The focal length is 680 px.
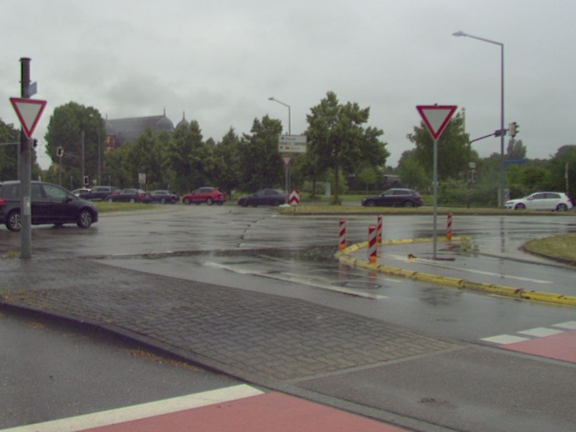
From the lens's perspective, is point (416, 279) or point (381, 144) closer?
point (416, 279)

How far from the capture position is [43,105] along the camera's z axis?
39.6 feet

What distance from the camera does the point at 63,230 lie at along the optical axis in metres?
21.5

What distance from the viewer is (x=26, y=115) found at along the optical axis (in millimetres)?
11768

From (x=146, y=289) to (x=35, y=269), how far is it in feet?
9.73

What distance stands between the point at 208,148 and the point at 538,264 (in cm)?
6540

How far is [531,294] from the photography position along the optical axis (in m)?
9.90

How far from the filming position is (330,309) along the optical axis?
52.9 ft

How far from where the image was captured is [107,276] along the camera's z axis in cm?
955

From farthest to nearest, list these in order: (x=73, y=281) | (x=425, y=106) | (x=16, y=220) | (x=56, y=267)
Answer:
(x=16, y=220) > (x=425, y=106) > (x=56, y=267) > (x=73, y=281)

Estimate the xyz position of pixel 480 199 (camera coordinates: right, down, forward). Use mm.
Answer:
(16962, -1601, 66976)

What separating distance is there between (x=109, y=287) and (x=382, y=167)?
5903 centimetres

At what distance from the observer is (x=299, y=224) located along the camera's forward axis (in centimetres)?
3646

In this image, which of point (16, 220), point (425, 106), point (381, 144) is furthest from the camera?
point (381, 144)

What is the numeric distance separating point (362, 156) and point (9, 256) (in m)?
54.1

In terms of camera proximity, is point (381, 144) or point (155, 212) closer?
point (155, 212)

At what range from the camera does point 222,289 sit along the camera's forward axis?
8529 mm

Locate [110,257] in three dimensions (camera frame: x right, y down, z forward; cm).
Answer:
(-388, 90, 1463)

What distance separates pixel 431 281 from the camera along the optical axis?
11.4 m

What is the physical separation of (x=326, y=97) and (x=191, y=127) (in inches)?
745

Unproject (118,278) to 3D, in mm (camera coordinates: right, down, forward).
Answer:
(-2408, 885, 9551)

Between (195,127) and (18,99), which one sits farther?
(195,127)

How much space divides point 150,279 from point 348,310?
7309 mm
